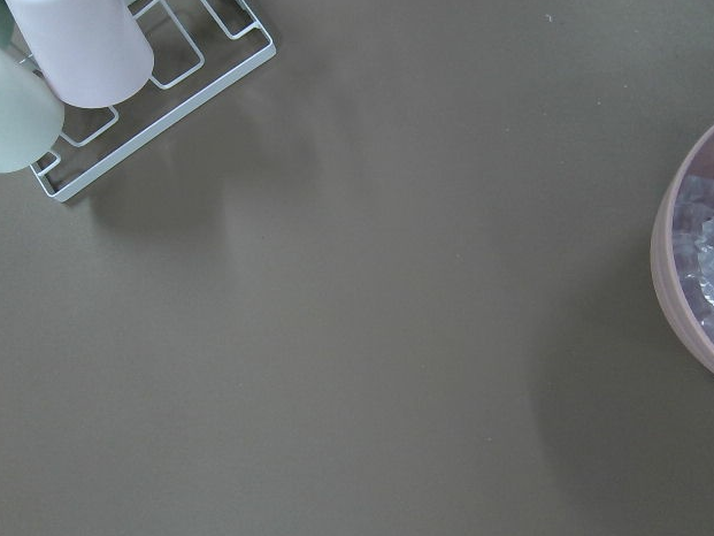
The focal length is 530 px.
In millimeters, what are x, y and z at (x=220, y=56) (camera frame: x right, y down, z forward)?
(-118, -182, 464)

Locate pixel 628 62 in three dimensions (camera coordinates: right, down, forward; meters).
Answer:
(0.217, -0.164, 0.429)

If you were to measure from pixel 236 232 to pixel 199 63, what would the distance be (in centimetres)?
15.5

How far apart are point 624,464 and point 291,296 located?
0.267 metres

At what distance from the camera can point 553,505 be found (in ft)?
1.205

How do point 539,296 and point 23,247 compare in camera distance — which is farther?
point 23,247

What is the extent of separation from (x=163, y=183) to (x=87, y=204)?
0.067 metres

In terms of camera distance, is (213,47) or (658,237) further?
(213,47)

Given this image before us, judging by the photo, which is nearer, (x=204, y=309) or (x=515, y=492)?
(x=515, y=492)

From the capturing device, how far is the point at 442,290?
406 millimetres

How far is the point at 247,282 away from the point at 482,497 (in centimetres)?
23.5

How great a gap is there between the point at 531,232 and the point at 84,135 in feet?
1.249

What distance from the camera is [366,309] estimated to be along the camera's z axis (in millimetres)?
408

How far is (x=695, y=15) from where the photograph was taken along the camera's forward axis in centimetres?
43.2

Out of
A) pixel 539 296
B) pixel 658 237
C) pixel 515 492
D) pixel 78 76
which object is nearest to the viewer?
pixel 658 237

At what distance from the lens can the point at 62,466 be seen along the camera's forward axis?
40.6cm

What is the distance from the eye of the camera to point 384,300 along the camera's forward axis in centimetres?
40.8

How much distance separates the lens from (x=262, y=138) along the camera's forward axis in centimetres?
44.6

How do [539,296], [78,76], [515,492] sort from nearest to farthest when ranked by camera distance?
[78,76], [515,492], [539,296]

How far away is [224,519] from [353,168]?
283mm

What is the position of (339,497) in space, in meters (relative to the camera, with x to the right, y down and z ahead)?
(-0.012, 0.165, 0.382)

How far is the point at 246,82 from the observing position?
0.458 meters

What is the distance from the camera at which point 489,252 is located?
40.8 cm
